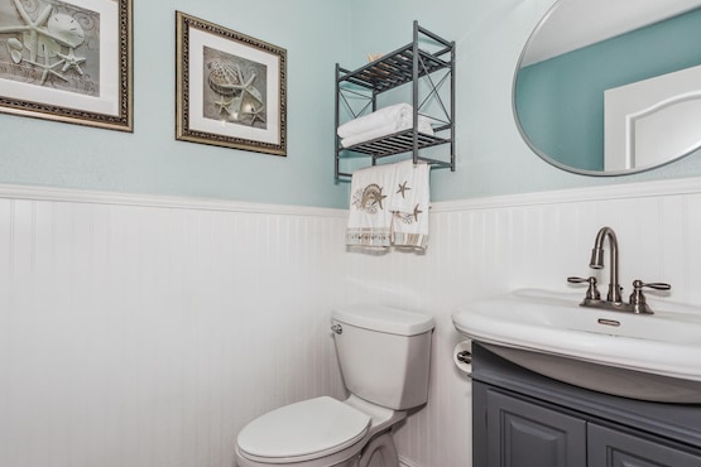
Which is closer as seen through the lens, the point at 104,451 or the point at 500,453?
the point at 500,453

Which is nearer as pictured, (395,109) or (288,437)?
(288,437)

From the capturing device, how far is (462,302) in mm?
1544

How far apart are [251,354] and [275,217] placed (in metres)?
0.59

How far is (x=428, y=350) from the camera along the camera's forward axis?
1.57 m

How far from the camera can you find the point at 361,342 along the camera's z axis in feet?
5.24

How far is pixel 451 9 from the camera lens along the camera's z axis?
5.33 ft

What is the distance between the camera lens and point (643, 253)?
1130mm

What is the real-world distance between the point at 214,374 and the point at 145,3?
1.40 m

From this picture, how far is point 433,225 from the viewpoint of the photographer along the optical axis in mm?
1660

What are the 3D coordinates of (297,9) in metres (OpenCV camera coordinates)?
(-0.24, -1.02, 1.87)

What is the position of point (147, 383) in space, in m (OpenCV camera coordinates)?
(-0.73, 0.53, 1.43)

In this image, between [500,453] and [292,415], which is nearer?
[500,453]

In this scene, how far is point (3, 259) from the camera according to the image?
1.18 metres

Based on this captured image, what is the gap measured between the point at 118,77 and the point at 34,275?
0.70 meters

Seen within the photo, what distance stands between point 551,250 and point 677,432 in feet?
2.04

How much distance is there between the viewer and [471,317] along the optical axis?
97cm

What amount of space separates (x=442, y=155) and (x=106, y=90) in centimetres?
124

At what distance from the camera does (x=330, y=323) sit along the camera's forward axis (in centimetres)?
196

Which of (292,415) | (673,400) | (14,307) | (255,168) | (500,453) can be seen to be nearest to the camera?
(673,400)

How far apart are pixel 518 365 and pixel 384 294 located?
34.8 inches

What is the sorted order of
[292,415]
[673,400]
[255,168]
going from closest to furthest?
[673,400] < [292,415] < [255,168]

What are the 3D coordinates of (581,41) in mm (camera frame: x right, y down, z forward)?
(707, -590, 1278)
